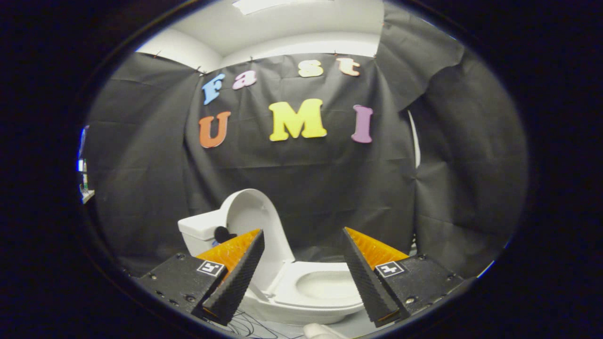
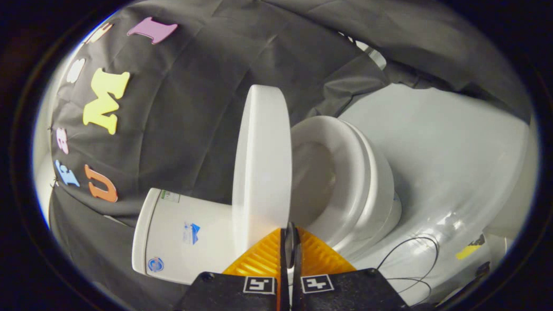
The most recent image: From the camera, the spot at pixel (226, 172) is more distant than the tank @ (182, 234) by 72.4 centimeters.
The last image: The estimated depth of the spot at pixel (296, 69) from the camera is 83.1 centimeters.
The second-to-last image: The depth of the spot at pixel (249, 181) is 109.6 centimeters.
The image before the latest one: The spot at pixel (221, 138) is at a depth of 107.2 centimeters.
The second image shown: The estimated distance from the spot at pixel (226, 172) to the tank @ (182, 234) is 73.8 centimeters.
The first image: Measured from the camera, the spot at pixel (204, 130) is 106.7 centimeters away.
